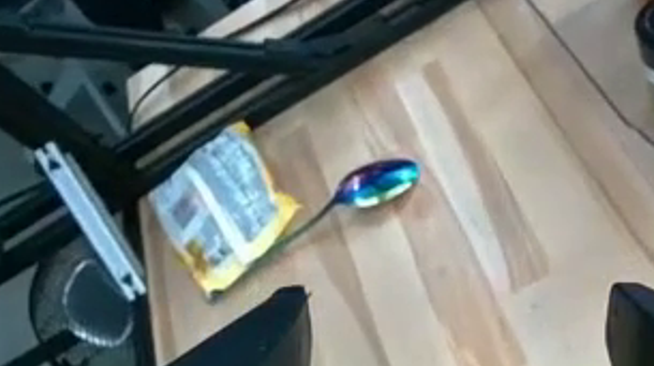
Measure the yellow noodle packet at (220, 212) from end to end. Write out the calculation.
Actual size: about 10.1 cm
Endpoints: (172, 244), (272, 178)
Apparent size = sqrt((272 - 172)^2 + (244 - 178)^2) = 120 px
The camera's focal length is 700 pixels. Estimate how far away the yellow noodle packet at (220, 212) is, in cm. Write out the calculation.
Distance = focal length * actual size / apparent size = 700 * 10.1 / 120 = 58.9 cm
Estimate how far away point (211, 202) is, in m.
0.578
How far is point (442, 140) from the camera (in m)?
0.563
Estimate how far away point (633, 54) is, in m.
0.527
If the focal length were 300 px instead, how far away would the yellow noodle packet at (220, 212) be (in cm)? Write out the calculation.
Distance = focal length * actual size / apparent size = 300 * 10.1 / 120 = 25.2 cm
